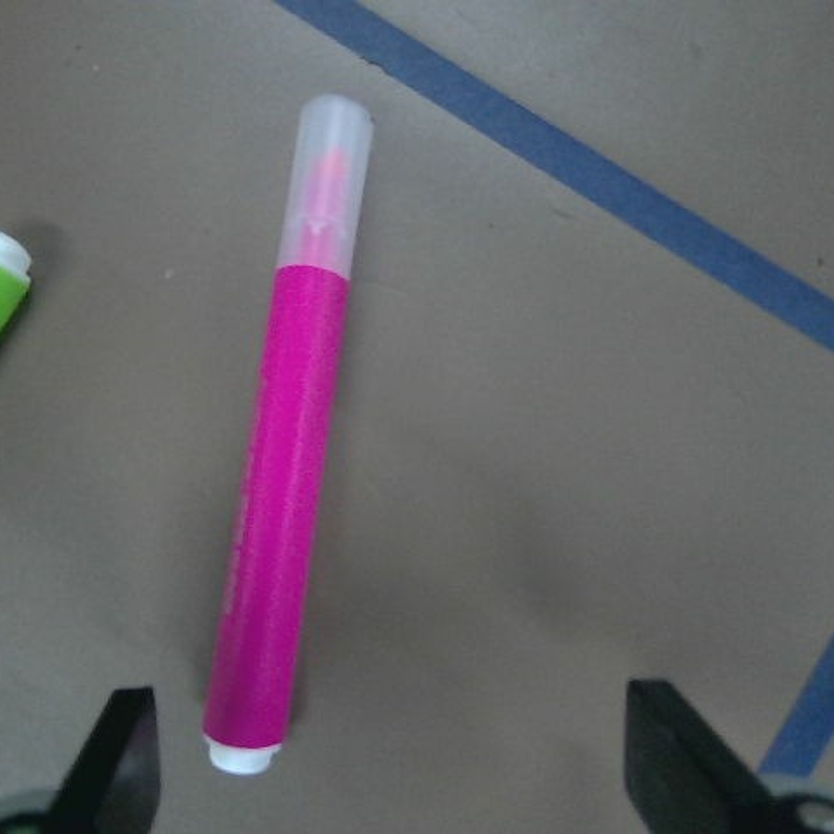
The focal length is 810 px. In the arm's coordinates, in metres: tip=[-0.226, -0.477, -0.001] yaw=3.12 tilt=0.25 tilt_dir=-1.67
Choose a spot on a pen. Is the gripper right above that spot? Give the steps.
Pen: at (271, 555)
Where the gripper would land: (384, 704)
Offset right in the picture ≈ -0.022 m
Offset up in the picture ≈ 0.031 m
Picture right, in the arm's axes = (cos(yaw), sin(yaw)) = (cos(3.12), sin(3.12)) = (-1.000, 0.022)
Picture up, in the arm's axes = (-sin(yaw), cos(yaw)) = (-0.022, -1.000)
Move = offset right × picture right + offset up × picture up = -0.022 × (-1.000, 0.022) + 0.031 × (-0.022, -1.000) = (0.021, -0.031) m
Target = tip + move = (-0.226, -0.477) + (0.021, -0.031) = (-0.205, -0.508) m
Length of the move = √(0.021² + (-0.031)²) = 0.037 m
Lined up (within 0.02 m)? 0.037 ≥ 0.02, so no
